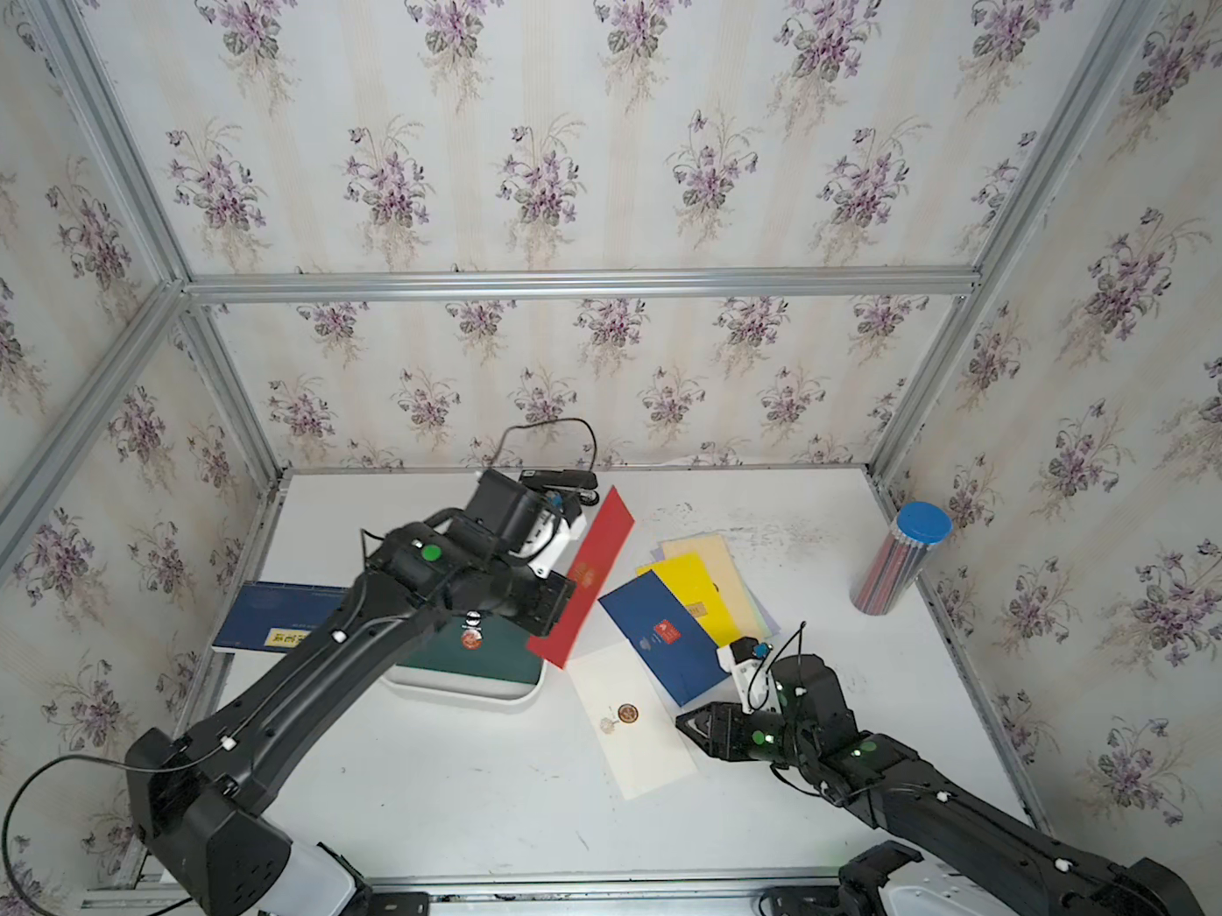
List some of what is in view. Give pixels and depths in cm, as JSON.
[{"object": "blue-lidded pencil tube", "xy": [886, 573], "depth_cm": 95.3}]
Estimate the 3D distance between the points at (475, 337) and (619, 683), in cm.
60.7
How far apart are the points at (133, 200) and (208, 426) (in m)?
0.351
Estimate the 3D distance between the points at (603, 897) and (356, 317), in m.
0.916
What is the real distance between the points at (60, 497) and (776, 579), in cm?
99.7
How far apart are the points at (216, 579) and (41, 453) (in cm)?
42.8
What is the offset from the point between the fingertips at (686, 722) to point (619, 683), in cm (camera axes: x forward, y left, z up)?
10.1, 7.8, 2.8
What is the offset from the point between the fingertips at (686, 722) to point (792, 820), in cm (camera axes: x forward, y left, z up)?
-2.0, -13.4, -12.0
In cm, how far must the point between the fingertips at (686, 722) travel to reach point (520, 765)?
23.2
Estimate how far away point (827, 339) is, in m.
1.080
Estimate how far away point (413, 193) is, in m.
0.891
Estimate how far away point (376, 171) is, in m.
0.870
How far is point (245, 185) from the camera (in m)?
0.874
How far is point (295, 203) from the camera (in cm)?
89.4
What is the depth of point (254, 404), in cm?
114.2
